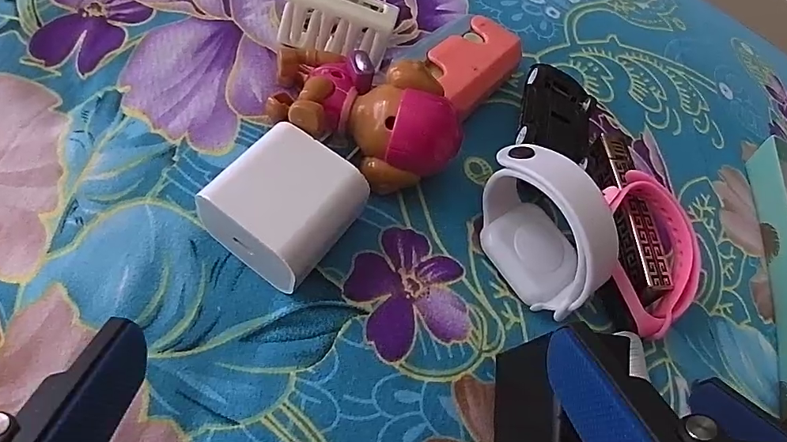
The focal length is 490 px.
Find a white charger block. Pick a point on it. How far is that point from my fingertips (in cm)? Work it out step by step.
Where the fingertips would meet: at (342, 306), depth: about 13.1 cm
White charger block: at (288, 198), depth: about 15.2 cm
Forward = object depth - fingertip depth = 15.2 - 13.1 = 2.1 cm
Right of the fingertips: about -1.7 cm
Down from the fingertips: about -2.9 cm
Distance = sqrt(forward^2 + right^2 + down^2) = sqrt(2.1^2 + (-1.7)^2 + (-2.9)^2) = 4.0 cm
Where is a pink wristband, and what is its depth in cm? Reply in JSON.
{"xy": [652, 323], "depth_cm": 15.3}
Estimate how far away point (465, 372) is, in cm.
15.1
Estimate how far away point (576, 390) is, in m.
0.093
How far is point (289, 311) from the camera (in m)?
0.156
